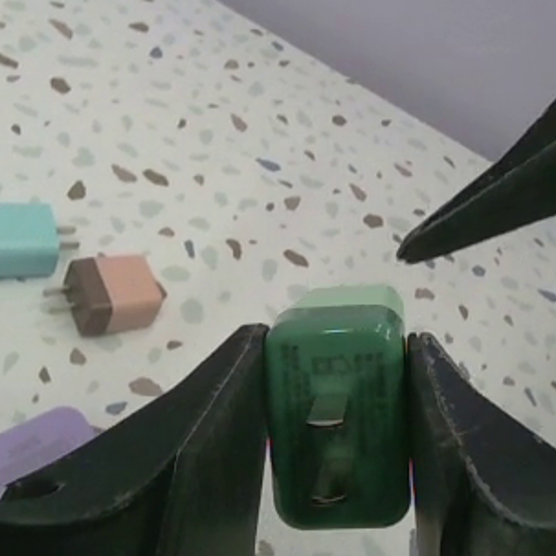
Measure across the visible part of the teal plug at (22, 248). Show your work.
Real span ~ 4.3 cm
Opposite edges: (22, 204), (22, 278)
Span in the image = 278 - 204 = 74 px
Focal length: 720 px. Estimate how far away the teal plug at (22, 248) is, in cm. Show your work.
Depth = focal length * real span / span in the image = 720 * 4.3 / 74 = 41.8 cm
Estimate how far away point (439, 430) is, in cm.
9.4
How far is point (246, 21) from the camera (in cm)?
75.2
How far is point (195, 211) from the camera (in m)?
0.521
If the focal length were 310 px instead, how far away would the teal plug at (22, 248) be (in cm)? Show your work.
Depth = focal length * real span / span in the image = 310 * 4.3 / 74 = 18.0 cm
